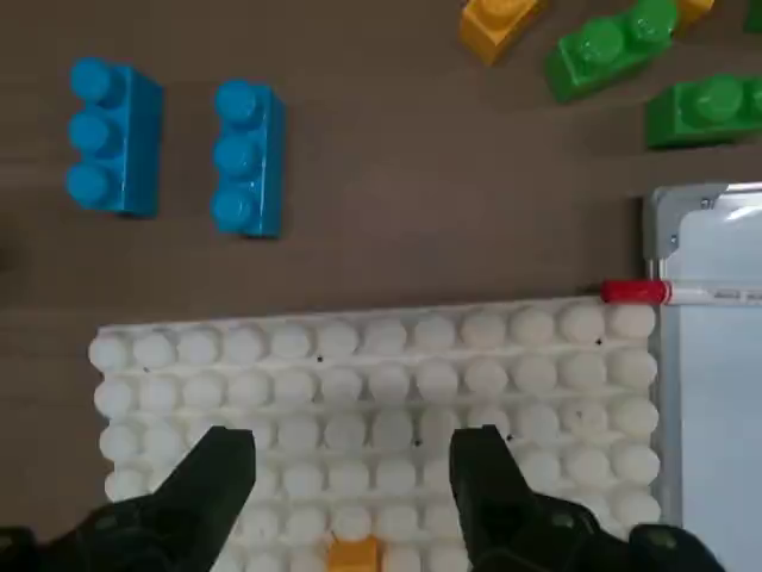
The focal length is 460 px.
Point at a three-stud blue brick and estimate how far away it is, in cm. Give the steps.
Pixel: (114, 134)
Edge pixels: (110, 211), (117, 66)
Size in the image = sqrt((117 - 110)^2 + (211 - 66)^2) = 145 px
Physical size ≈ 9.2 cm
Distance from the camera = focal length * physical size / size in the image = 460 * 9.2 / 145 = 29.2 cm
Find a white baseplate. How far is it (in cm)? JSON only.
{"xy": [353, 399], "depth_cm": 30.7}
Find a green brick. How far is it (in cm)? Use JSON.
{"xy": [612, 47], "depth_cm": 26.1}
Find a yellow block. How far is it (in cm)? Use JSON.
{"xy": [491, 23], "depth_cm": 27.4}
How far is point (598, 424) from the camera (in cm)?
29.2
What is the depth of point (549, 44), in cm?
31.5
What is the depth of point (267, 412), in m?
0.315
